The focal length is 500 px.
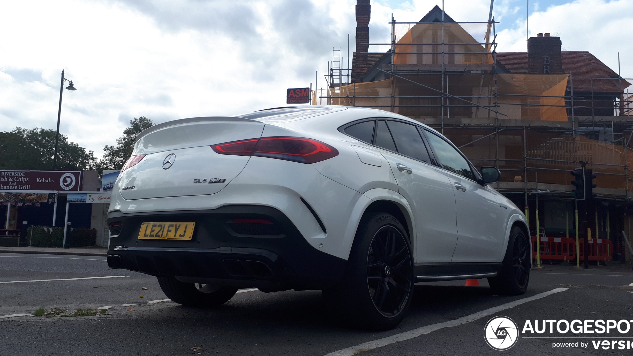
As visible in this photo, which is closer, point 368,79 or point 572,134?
point 572,134

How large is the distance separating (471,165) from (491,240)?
0.84 m

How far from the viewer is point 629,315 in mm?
4232

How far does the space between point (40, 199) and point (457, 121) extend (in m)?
21.9

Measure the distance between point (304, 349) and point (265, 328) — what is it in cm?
67

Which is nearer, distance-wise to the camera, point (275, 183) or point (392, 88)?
point (275, 183)

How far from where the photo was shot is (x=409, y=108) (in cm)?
1964

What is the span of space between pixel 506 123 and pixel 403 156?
15.1 m

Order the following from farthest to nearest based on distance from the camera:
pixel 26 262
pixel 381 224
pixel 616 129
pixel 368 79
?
pixel 368 79 → pixel 616 129 → pixel 26 262 → pixel 381 224

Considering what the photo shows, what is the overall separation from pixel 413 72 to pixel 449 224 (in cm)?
1584

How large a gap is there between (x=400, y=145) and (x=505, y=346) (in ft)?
5.90

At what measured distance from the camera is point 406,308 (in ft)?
11.9

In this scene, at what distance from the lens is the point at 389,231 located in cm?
354

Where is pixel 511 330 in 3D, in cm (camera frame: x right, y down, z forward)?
(138, 109, 354)

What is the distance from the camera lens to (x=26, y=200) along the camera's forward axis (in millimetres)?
26886

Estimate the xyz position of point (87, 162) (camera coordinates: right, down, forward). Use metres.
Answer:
(-30.86, -2.06, 67.39)

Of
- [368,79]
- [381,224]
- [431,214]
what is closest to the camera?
[381,224]

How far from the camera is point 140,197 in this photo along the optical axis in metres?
3.47

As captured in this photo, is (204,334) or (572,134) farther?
(572,134)

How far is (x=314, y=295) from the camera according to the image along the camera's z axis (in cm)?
554

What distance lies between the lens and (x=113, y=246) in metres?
3.56

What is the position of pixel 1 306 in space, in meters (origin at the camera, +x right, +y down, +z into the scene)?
(-3.04, 1.24, 4.82)

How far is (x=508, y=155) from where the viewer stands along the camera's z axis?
1893 centimetres
